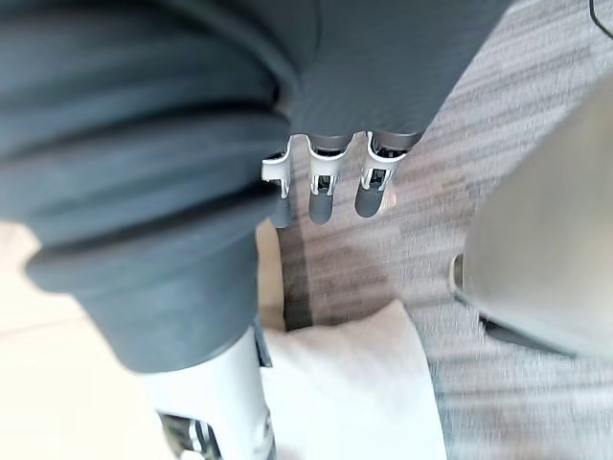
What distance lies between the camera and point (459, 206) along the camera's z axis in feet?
1.81

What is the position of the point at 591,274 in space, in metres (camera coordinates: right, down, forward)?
(0.113, 0.013, 0.110)

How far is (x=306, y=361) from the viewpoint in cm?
35.7

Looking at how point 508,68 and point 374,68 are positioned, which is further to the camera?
point 508,68

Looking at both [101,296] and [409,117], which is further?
[409,117]

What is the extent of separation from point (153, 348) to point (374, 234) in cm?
58.3

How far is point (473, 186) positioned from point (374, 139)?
52.5 centimetres

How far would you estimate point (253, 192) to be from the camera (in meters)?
0.06

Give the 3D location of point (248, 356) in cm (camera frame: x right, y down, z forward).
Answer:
(-1.3, 3.0, 7.5)

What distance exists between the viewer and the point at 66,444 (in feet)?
1.00

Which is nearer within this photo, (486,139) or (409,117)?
(409,117)

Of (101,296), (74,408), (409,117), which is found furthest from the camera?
(74,408)

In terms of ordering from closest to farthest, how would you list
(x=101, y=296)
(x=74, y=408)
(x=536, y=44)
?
(x=101, y=296) < (x=74, y=408) < (x=536, y=44)

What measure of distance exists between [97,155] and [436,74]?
0.08 meters

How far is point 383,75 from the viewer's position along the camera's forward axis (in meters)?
0.07

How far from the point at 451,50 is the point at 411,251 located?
1.775ft

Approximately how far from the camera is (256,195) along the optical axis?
0.208 ft

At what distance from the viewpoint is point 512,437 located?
0.44 metres

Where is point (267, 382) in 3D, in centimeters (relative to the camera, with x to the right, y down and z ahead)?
(-3.4, 15.6, 31.9)

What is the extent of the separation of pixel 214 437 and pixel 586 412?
591 mm

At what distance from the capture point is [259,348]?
8.5 centimetres

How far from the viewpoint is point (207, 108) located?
0.05 m

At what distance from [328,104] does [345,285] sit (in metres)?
0.56
